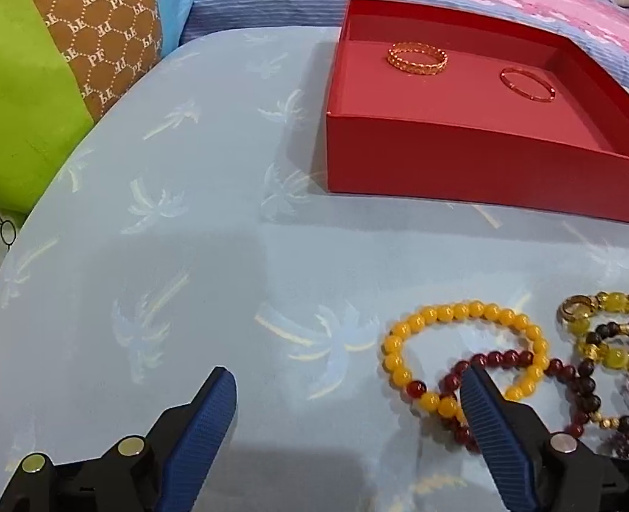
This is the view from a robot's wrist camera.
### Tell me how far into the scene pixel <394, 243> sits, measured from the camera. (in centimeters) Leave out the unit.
18.0

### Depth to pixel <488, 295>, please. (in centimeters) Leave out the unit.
16.1

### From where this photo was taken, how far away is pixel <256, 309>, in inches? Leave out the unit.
6.4

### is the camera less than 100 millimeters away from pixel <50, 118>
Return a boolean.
false

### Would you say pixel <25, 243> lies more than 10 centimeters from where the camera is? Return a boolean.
true

